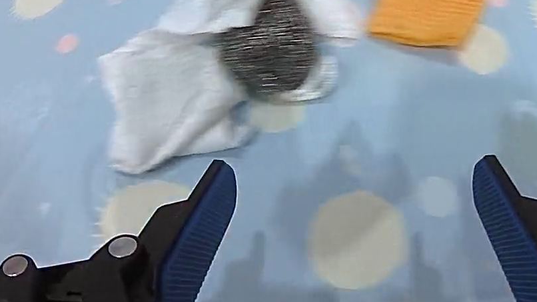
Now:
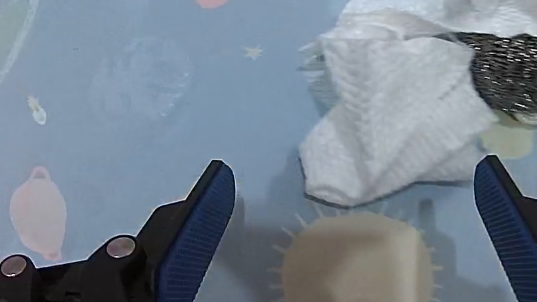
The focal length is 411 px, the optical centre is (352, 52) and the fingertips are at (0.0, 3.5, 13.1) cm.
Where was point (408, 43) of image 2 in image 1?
[153, 51]
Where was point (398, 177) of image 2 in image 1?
[168, 149]
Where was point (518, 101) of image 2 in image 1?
[261, 81]
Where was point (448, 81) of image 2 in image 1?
[199, 75]
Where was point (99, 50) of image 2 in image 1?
out of view
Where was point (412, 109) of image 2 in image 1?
[169, 98]
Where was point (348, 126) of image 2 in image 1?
[123, 116]
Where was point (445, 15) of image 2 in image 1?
[206, 24]
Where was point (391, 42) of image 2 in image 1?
[140, 52]
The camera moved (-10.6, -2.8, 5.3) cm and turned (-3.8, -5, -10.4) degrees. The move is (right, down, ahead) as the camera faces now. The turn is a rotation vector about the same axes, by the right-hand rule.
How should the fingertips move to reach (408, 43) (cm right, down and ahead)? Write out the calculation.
In image 1: (153, 51)
Lens distortion: too large to triangulate
Depth by eye: about 16.4 cm
Right of the camera = (x - centre x) * depth / focal length = (408 - 352) * 16.4 / 411 = 2.2 cm
Down from the camera = (y - centre y) * depth / focal length = (43 - 52) * 16.4 / 411 = -0.4 cm
Offset = (right, down, depth) - fingertips = (2.2, -0.4, 16.4) - (0.0, 3.5, 13.1) = (2.2, -3.9, 3.3) cm
Between the fingers? no
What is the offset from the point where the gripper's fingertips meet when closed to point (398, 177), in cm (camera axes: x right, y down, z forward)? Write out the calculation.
In image 1: (168, 149)
Lens distortion: too large to triangulate
Depth by eye: about 15.2 cm
Right of the camera: about 1.8 cm
Down from the camera: about 4.8 cm
Offset = (right, down, depth) - fingertips = (1.8, 4.8, 15.2) - (0.0, 3.5, 13.1) = (1.8, 1.3, 2.1) cm
Between the fingers? no
